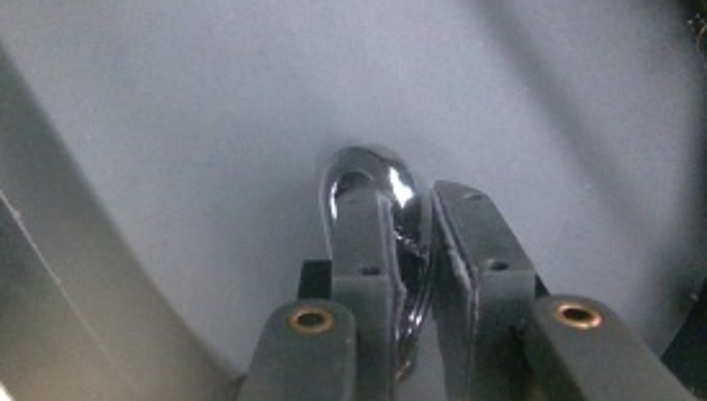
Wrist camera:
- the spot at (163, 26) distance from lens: 11.7 cm
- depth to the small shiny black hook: 9.9 cm
